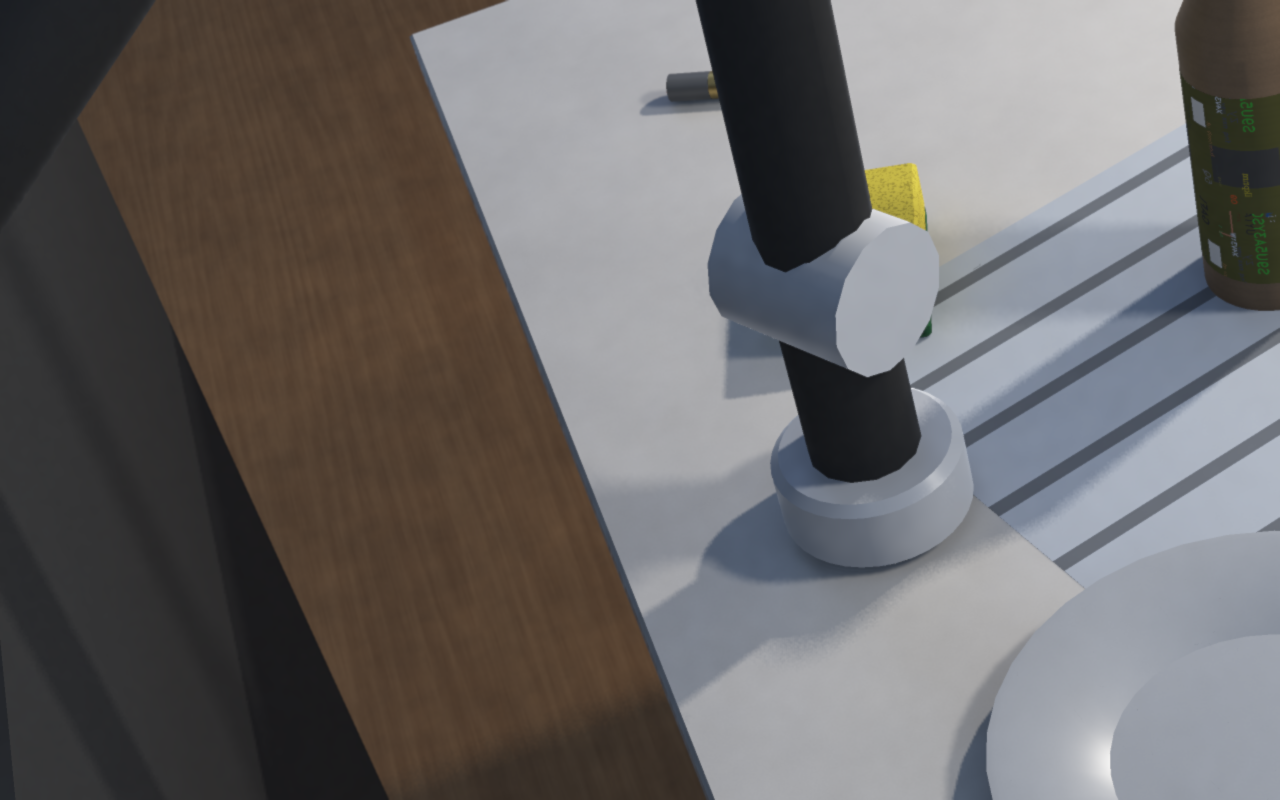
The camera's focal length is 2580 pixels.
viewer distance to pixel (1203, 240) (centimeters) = 109.3
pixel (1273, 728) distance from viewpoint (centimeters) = 91.7
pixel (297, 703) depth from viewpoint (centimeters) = 145.6
